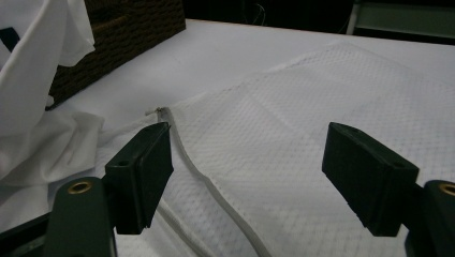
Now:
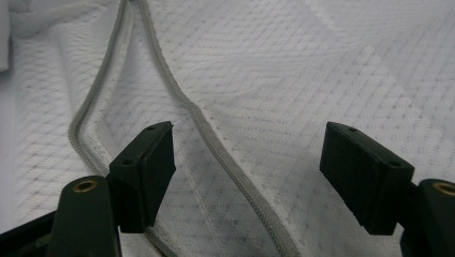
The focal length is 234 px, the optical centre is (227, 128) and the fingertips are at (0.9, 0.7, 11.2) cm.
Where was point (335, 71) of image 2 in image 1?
[288, 150]
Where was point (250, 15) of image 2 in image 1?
[236, 121]
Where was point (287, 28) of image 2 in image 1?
[259, 127]
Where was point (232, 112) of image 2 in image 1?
[228, 179]
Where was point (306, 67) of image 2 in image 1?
[271, 149]
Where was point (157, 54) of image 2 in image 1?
[182, 151]
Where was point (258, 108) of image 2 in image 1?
[244, 175]
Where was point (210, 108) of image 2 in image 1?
[215, 178]
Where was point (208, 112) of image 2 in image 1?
[214, 180]
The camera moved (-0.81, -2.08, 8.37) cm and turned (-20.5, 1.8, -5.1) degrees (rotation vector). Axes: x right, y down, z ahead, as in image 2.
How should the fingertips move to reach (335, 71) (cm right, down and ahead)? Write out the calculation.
Match in image 1: (288, 150)
Lens distortion: small
Without the rotation = (288, 150) rotated by (20.5, -1.8, 5.1) degrees = (283, 70)
Parallax in x = 283 - 335 = -52 px
Pixels from centre = 283 - 227 = 56 px
Depth = (focal length × move right - pixels from centre × move ahead) / parallax = (234 × (-0.81) - 56 × 8.37) / (-52) = (-189.54 - 468.72) / (-52) = -658.26 / (-52) = 12.7 cm
Right of the camera = (x - centre x) × depth / focal length = (335 - 227) × 12.7 / 234 = 5.9 cm
Down from the camera = (y - centre y) × depth / focal length = (71 - 128) × 12.7 / 234 = -3.1 cm
Offset = (right, down, depth) - fingertips = (5.9, -3.1, 12.7) - (0.9, 0.7, 11.2) = (5.0, -3.8, 1.5) cm
If I closed now, would that point be between the fingertips? no
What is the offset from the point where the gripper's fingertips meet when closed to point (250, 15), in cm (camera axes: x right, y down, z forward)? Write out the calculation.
Match in image 1: (236, 121)
Lens distortion: small, but the point shifts too little to triangulate reliably
Depth by eye ≈ 15.7 cm
Right of the camera = (x - centre x) × depth / focal length = (250 - 227) × 15.7 / 234 = 1.5 cm
Down from the camera = (y - centre y) × depth / focal length = (15 - 128) × 15.7 / 234 = -7.6 cm
Offset = (right, down, depth) - fingertips = (1.5, -7.6, 15.7) - (0.9, 0.7, 11.2) = (0.6, -8.3, 4.5) cm
If I closed now, would that point be between the fingertips? no
